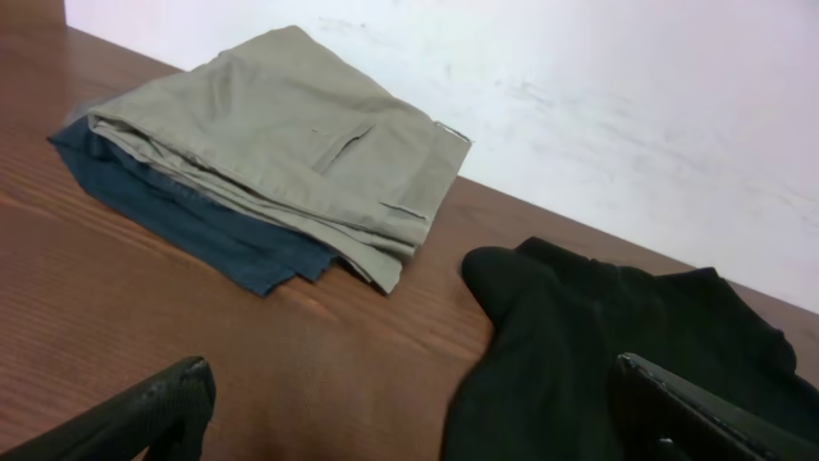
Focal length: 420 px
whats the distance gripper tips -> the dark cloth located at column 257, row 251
10.0 in.
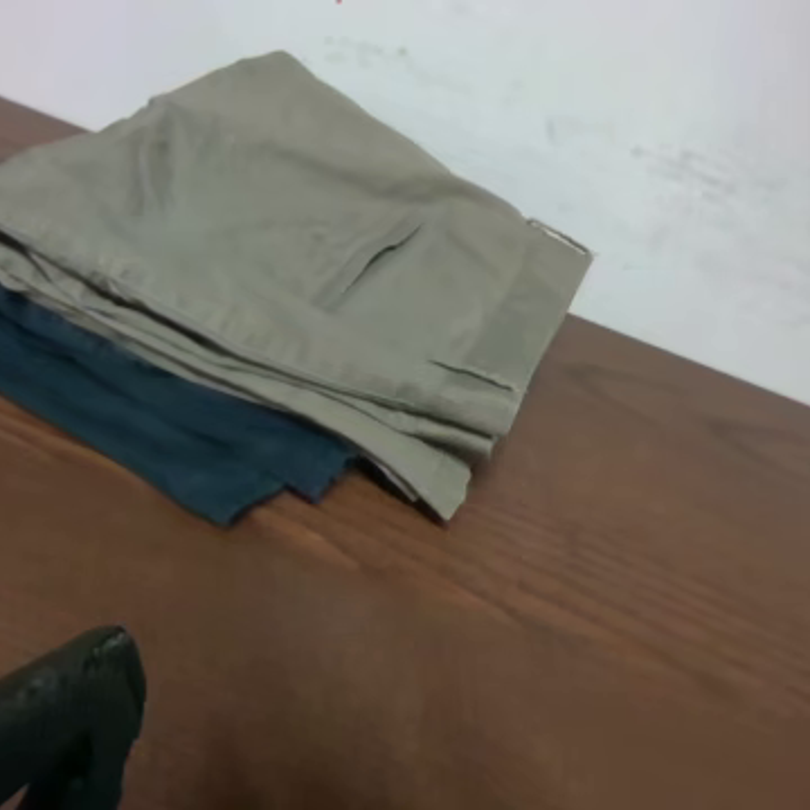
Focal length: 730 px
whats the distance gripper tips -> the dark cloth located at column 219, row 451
9.8 in.
